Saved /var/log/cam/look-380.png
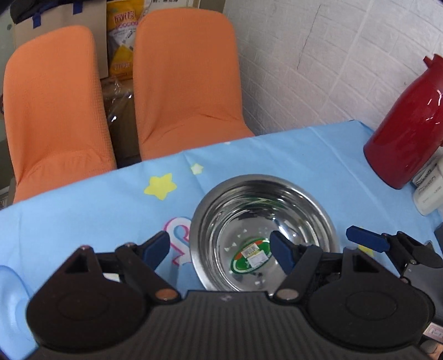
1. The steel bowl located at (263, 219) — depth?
Approximately 7.9in.
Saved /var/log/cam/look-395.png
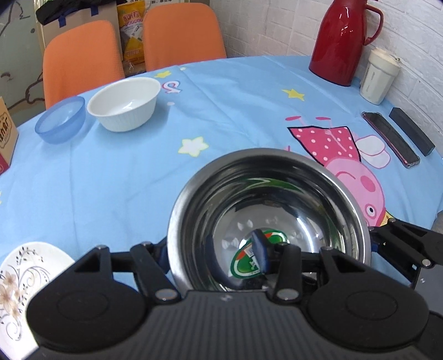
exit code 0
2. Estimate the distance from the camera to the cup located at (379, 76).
Approximately 13.9in.
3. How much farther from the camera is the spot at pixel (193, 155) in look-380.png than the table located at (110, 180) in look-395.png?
2.1in.
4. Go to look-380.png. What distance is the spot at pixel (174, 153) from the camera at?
Approximately 23.7in.
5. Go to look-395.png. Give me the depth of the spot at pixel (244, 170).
Approximately 5.9in.
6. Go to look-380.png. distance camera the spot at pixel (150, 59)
Approximately 19.2in.
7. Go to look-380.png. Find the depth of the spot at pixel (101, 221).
Approximately 7.4in.
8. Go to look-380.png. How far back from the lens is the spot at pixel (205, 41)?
Approximately 21.3in.
